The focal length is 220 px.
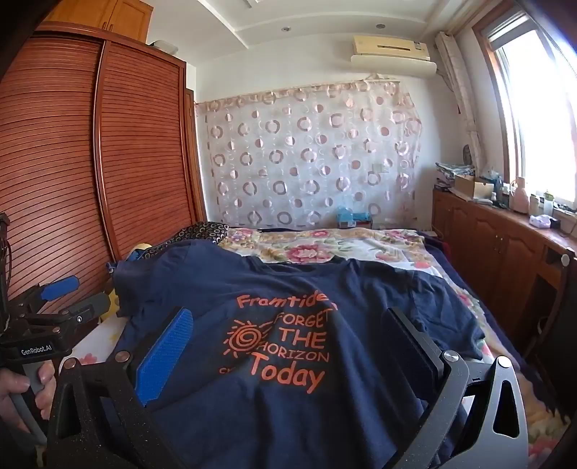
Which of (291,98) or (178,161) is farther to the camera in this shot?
(291,98)

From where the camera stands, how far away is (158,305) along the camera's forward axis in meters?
0.349

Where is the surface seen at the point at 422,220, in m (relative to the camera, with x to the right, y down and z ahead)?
(1.347, -0.276, 1.947)

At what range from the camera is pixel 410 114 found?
1.607 meters

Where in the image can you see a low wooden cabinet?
(497, 234)

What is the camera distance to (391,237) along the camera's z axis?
1.329m

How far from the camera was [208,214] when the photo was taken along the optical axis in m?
2.420

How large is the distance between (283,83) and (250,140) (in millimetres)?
683

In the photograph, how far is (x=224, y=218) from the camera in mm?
2395

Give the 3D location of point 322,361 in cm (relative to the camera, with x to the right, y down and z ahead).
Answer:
(4.4, 14.1, 25.2)

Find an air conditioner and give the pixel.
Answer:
[393,50]

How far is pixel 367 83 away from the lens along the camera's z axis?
1592 mm

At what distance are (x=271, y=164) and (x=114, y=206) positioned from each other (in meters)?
1.578

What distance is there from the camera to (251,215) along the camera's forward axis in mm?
2319

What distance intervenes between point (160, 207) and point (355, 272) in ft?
3.595

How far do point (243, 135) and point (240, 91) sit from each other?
51.3cm

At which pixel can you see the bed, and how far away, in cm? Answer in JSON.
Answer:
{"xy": [414, 252], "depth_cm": 109.7}

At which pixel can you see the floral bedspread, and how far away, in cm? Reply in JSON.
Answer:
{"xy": [317, 249], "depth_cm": 127.4}

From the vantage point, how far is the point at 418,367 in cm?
6.8

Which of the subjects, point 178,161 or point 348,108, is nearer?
point 178,161

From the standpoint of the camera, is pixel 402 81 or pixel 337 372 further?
pixel 402 81
